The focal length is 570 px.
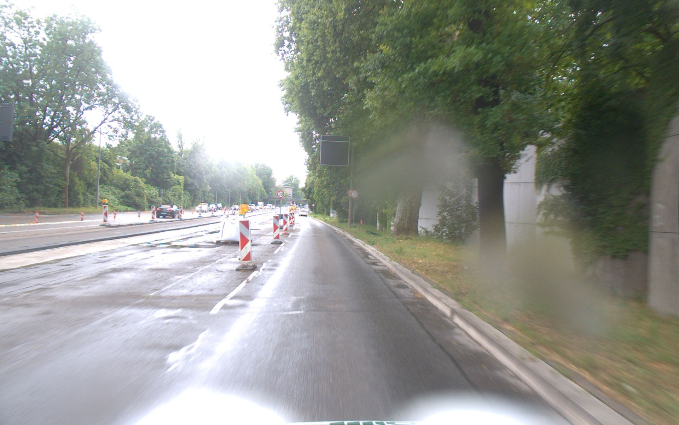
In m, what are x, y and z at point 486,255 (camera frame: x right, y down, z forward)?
(3.41, 1.06, 13.73)

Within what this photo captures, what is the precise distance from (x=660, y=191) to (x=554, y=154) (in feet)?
27.4

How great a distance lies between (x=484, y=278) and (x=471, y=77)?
4.15 meters

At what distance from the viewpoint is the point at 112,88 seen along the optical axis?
5559 cm

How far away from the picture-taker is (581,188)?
1404 centimetres

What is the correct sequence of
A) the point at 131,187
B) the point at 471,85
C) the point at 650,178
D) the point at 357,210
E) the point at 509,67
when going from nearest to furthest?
the point at 650,178, the point at 471,85, the point at 509,67, the point at 357,210, the point at 131,187

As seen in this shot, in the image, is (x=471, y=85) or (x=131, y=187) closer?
(x=471, y=85)

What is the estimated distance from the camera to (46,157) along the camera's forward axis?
54.2 m

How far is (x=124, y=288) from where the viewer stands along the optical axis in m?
10.7

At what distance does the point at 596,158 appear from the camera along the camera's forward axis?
13.4 m

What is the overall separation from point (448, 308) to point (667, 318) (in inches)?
119

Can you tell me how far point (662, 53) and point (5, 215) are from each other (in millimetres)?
45601

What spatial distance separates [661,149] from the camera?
386 inches

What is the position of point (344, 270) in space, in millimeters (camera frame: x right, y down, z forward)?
(1, 1500, 14650)

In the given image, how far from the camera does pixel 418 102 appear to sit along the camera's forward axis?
42.1ft

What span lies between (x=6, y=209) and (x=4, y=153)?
7404 mm

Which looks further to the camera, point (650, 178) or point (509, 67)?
point (509, 67)

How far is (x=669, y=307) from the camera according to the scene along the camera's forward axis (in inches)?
364

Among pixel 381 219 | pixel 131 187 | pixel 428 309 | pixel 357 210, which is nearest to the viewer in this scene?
pixel 428 309

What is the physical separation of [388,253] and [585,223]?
249 inches

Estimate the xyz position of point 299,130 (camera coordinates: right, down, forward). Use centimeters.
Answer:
(-433, -713, 5434)

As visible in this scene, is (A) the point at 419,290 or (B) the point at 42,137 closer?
(A) the point at 419,290

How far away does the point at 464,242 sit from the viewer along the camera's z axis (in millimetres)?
23359
